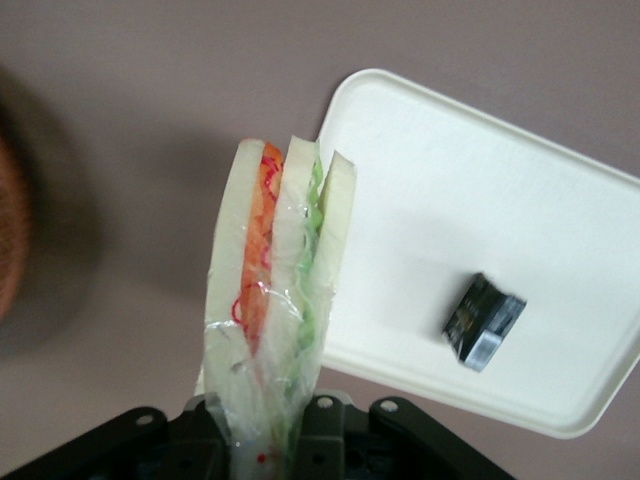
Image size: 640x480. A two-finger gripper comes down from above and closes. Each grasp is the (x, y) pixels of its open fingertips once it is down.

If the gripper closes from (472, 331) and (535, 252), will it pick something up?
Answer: No

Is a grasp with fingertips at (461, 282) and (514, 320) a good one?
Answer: Yes

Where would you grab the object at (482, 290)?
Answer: [[445, 354], [506, 278]]

